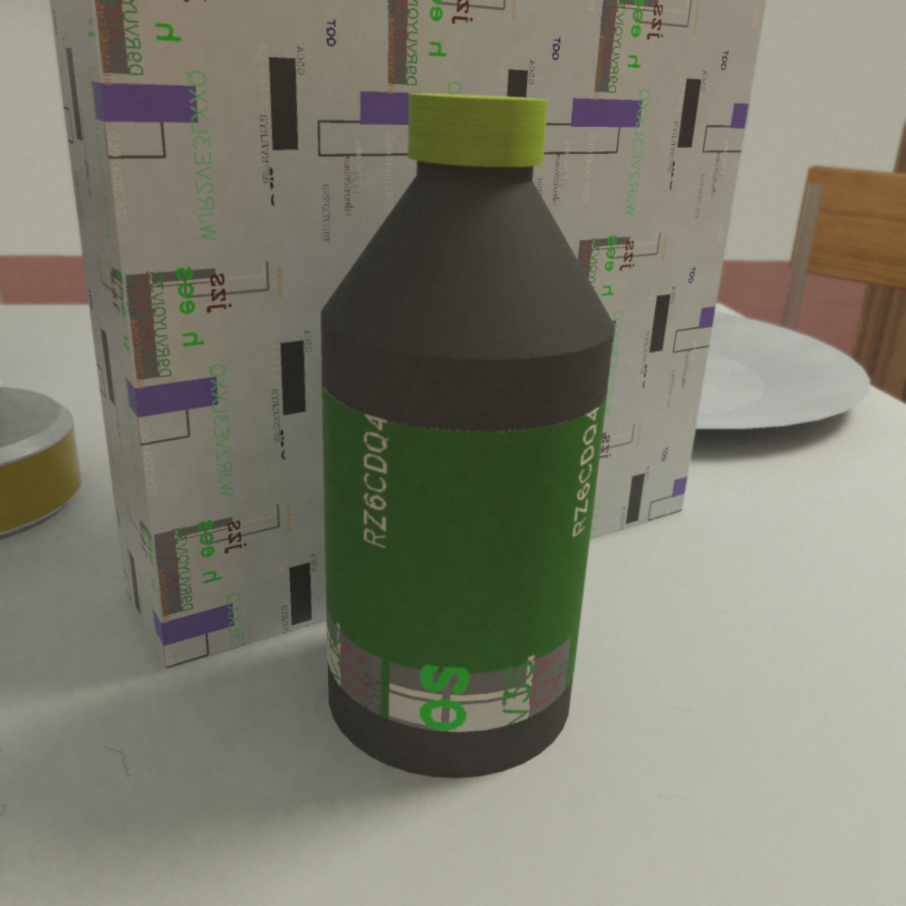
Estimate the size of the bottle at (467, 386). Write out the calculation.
Actual span ≈ 16.0 cm
Edge pixels: (467, 95), (467, 776)
Apparent span = 776 - 95 = 681 px
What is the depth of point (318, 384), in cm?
24.5
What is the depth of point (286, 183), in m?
0.220
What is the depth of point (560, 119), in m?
0.257
